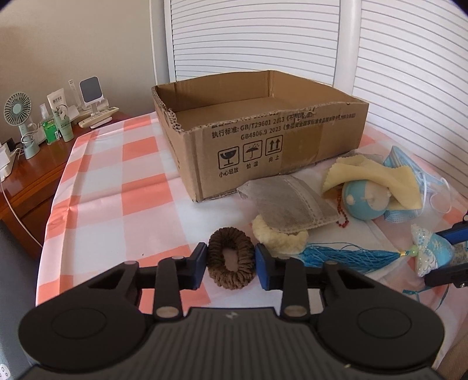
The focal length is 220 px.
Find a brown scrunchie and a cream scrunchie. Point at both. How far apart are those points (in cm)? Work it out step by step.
Brown scrunchie: pixel (231, 264), depth ~ 14.6 cm
Cream scrunchie: pixel (281, 243), depth ~ 15.0 cm
Difference across the image ~ 3.8 cm
Depth difference = 15.0 - 14.6 = 0.4 cm
Straight-line distance = sqrt(difference across the image**2 + depth difference**2) = sqrt(3.8**2 + 0.4**2) = 3.8 cm
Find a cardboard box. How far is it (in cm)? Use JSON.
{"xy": [263, 137], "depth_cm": 19.2}
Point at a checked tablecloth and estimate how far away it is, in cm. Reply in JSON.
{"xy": [117, 181], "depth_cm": 24.1}
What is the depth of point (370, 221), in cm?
18.0
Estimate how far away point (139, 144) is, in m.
0.312
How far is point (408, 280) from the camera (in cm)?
13.0
